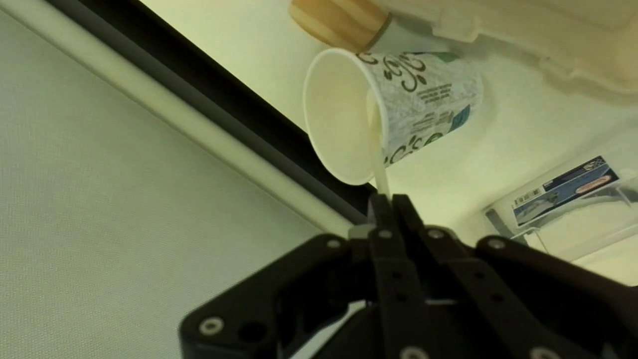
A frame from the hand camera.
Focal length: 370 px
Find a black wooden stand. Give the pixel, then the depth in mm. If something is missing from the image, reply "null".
null
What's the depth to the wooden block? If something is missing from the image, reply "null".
Approximately 287 mm.
